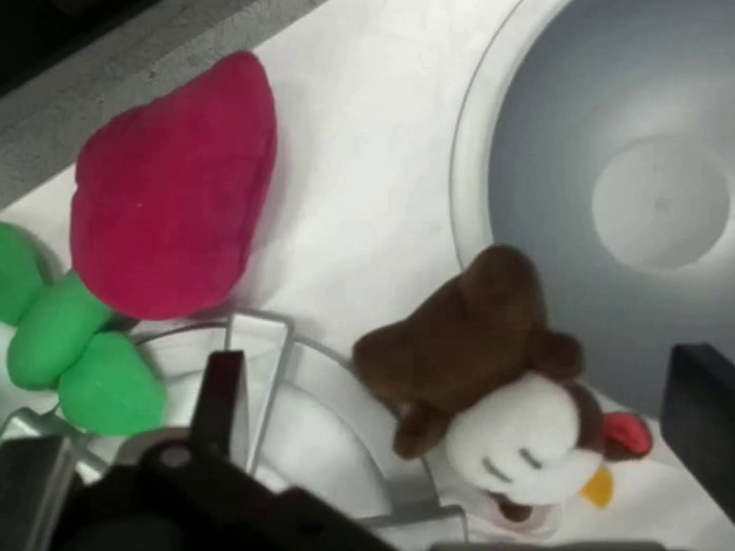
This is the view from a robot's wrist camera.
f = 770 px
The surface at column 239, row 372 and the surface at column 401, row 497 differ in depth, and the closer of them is the surface at column 239, row 372.
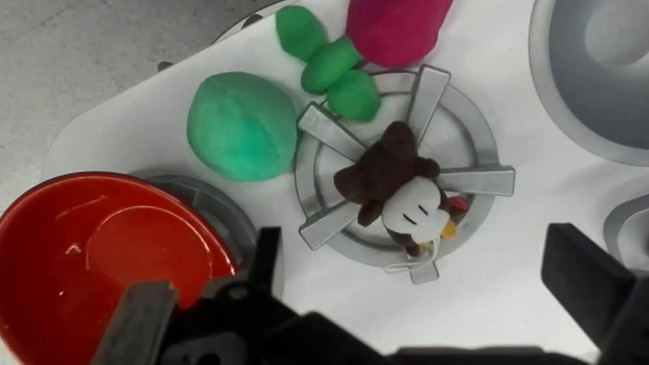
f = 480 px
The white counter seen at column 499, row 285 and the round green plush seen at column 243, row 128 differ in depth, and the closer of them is the round green plush.
